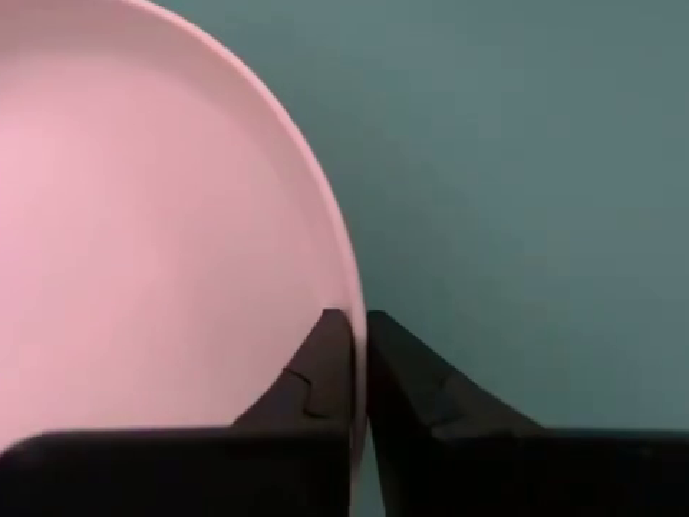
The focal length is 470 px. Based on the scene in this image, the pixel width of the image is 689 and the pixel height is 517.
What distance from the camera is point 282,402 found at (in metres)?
0.06

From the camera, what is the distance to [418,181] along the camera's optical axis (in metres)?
0.13

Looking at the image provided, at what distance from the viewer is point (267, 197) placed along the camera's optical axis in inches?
4.56

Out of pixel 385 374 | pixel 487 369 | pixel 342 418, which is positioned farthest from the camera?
pixel 487 369

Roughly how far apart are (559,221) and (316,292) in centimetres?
6.7

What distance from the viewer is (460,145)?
12.9 centimetres

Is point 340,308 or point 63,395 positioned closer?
point 340,308

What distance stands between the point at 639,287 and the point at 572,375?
28mm

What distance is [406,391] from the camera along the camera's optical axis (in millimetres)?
70

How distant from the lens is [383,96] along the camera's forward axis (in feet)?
0.43

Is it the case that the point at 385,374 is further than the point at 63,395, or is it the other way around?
the point at 63,395

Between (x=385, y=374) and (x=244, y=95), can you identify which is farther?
(x=244, y=95)

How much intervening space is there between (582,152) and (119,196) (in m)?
0.12

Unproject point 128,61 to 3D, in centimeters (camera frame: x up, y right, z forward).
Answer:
(5.3, -5.8, 12.1)

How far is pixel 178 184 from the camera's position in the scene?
0.12 metres

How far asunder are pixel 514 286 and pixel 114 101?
119mm

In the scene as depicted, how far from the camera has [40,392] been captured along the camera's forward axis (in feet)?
0.42

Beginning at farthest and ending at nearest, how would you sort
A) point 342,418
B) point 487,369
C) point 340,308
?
point 487,369 → point 340,308 → point 342,418

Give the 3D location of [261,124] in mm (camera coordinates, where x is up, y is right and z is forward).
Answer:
(32, -20, 112)

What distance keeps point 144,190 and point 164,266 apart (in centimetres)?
2.2

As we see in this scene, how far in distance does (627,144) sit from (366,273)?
7.6cm

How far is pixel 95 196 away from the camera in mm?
126

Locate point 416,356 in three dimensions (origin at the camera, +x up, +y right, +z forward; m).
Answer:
(-0.017, 0.012, 0.079)
